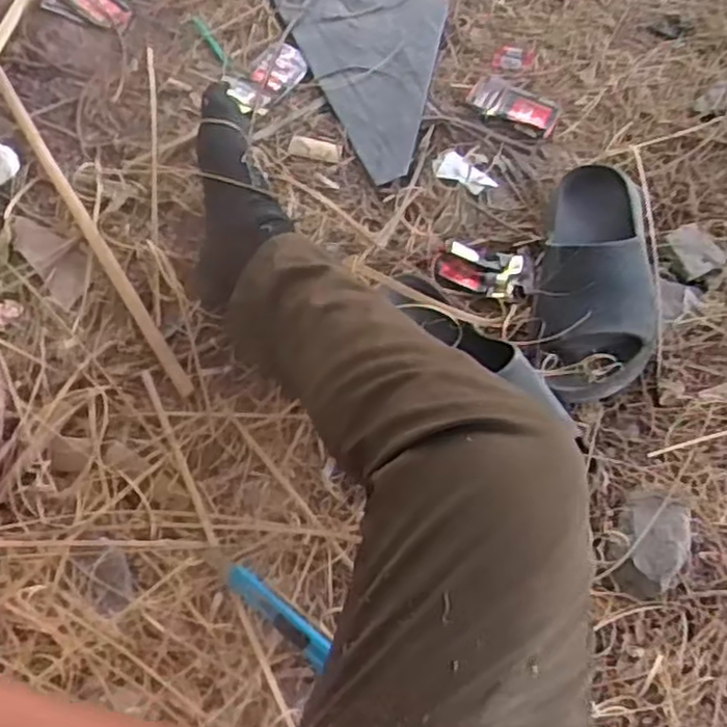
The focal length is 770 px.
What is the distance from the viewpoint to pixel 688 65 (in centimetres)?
91.4

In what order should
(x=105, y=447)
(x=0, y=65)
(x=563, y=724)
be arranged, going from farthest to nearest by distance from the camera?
(x=0, y=65) → (x=105, y=447) → (x=563, y=724)

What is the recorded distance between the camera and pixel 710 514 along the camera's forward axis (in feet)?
2.35

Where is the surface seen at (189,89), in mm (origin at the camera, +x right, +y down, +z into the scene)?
(-207, -325, 915)

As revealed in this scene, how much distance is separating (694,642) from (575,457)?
32.9 centimetres

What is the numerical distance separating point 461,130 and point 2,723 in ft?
2.48

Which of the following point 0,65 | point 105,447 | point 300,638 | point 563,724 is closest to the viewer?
point 563,724

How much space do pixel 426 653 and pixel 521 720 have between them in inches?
2.33

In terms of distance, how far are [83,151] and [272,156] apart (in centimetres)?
21.4

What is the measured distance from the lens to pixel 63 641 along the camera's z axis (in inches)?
26.97

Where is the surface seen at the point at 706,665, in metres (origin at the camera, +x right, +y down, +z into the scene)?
(0.300, 0.264, 0.674)

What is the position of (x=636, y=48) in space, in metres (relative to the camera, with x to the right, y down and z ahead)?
(0.330, -0.382, 0.933)

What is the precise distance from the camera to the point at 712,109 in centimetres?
88.4

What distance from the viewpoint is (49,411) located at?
745 millimetres

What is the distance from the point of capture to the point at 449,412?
51.3 centimetres

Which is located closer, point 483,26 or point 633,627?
point 633,627

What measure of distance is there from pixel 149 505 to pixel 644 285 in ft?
1.71

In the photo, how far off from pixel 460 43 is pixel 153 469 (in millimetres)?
628

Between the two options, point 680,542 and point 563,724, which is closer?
point 563,724

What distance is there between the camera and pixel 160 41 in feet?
3.07

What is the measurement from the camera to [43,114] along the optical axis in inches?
34.90

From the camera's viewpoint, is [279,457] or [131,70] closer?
[279,457]

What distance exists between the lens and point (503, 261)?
834mm
